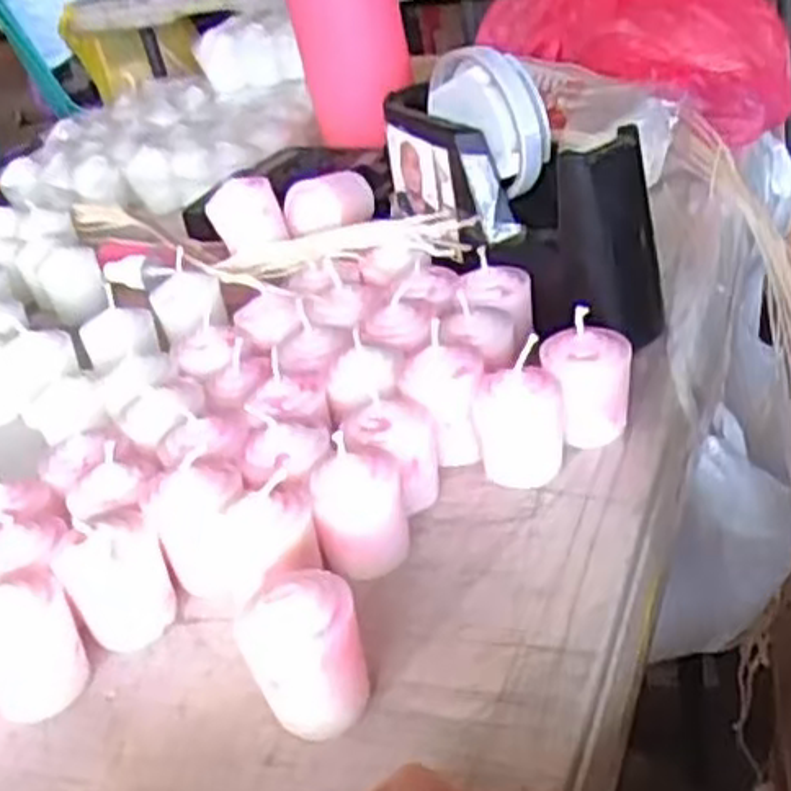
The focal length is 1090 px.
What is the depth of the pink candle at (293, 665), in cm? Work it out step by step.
Endpoints: (311, 569), (311, 741)
Actual size ≈ 5.7 cm
Size in the image = 741 - 569 = 172 px
Depth = focal length · actual size / size in the image = 1090 · 5.7 / 172 = 36.1 cm
